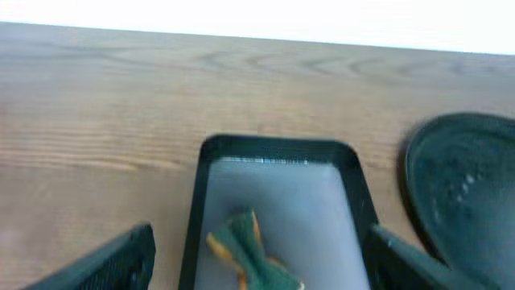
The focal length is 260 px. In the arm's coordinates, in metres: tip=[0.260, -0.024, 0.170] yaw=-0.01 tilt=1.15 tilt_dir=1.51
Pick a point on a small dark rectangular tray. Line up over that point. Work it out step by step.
Small dark rectangular tray: pixel (277, 200)
Spot straight below the gripper: below the image
Error right in the image ≈ 0.043 m
Error up in the image ≈ 0.110 m
Image right, in the arm's axes = (cos(yaw), sin(yaw)) = (cos(-0.01), sin(-0.01)) = (1.000, -0.010)
Image up, in the arm's axes = (-sin(yaw), cos(yaw)) = (0.010, 1.000)
Move = error right × image right + error up × image up = 0.043 × (1.000, -0.010) + 0.110 × (0.010, 1.000) = (0.044, 0.110) m
New position = tip + move = (0.260, -0.024) + (0.044, 0.110) = (0.304, 0.086) m
Length of the move = √(0.044² + 0.110²) = 0.118 m
Lined up before the move (within 0.02 m)? 0.118 ≥ 0.02, so no
